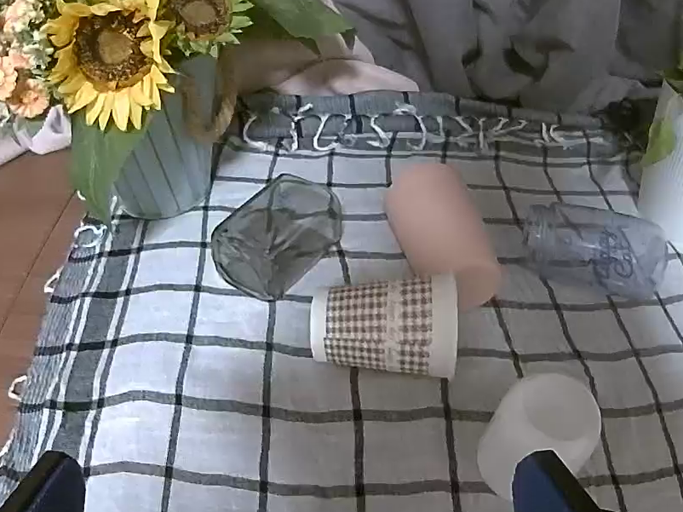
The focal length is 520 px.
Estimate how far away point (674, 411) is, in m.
0.32
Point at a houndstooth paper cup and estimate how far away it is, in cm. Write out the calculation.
Location: (383, 316)
Opposite edges: (309, 328), (457, 328)
Span in the image = 457 − 309 = 148 px
True span ≈ 9.3 cm
Distance from the camera = focal length × true span / span in the image = 520 × 9.3 / 148 = 32.7 cm
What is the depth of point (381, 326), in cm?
32.0
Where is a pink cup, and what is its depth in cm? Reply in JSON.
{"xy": [443, 231], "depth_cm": 37.3}
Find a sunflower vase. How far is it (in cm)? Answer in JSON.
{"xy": [160, 154], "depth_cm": 42.2}
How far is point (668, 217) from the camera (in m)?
0.44
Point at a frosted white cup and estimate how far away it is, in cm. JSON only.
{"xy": [541, 431], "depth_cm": 25.3}
